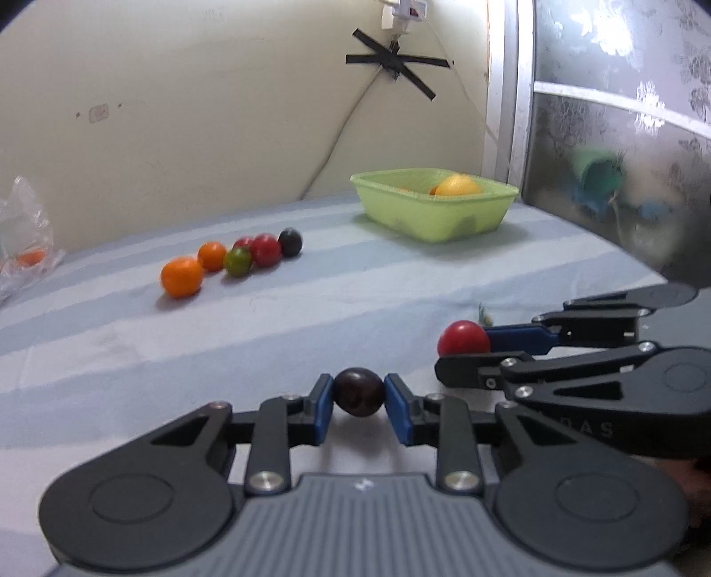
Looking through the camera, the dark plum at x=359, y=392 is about 13.5 cm away.
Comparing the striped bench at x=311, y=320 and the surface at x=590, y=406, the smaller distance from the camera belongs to the surface at x=590, y=406.
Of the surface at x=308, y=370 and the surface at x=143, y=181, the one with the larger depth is the surface at x=143, y=181.
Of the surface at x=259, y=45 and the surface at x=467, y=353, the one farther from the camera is the surface at x=259, y=45.
